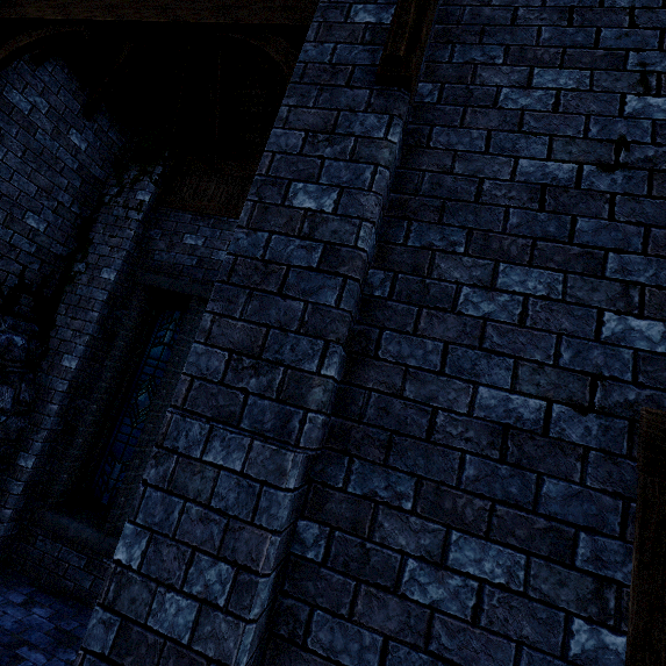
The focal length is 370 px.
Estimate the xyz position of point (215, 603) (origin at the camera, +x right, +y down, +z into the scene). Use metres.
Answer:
(-0.54, 1.23, 1.71)

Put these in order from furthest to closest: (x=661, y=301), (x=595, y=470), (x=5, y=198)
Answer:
(x=5, y=198), (x=661, y=301), (x=595, y=470)

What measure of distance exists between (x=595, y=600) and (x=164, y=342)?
6.06m

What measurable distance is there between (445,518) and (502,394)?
0.71m

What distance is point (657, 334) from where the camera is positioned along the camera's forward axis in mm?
2028

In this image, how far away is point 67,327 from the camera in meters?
5.76

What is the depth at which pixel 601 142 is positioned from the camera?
2.36 meters

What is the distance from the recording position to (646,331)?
6.69ft

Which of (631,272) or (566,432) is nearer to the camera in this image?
(566,432)

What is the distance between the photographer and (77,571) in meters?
5.06

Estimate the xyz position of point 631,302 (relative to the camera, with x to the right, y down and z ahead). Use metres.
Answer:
(1.63, -0.17, 2.09)

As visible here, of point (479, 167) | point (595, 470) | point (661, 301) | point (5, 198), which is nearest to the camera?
point (595, 470)

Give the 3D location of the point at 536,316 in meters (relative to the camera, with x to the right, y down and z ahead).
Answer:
(1.14, -0.10, 2.14)

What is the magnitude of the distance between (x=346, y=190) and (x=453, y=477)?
5.60 feet

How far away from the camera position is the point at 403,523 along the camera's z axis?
196 cm

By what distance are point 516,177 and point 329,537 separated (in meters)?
2.41

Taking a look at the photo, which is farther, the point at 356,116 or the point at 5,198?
the point at 5,198

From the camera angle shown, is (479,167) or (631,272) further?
(479,167)

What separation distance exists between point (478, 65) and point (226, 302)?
8.05 feet

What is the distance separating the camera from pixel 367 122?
2301 mm

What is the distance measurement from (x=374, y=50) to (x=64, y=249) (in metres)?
6.09

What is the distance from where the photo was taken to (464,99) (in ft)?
8.49

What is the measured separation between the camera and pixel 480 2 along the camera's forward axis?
2792 millimetres
